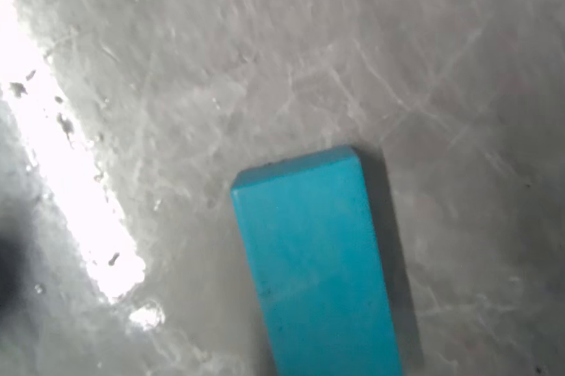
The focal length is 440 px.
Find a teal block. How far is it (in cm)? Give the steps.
Pixel: (302, 202)
Endpoints: (259, 301), (382, 271)
Size in pixels = sqrt((382 - 259)**2 + (301 - 271)**2) = 127 px
Real size ~ 3.0 cm
Depth = focal length * real size / size in pixels = 440 * 3.0 / 127 = 10.4 cm
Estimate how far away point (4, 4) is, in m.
0.10
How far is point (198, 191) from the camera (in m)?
0.11
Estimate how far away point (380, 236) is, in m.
0.12
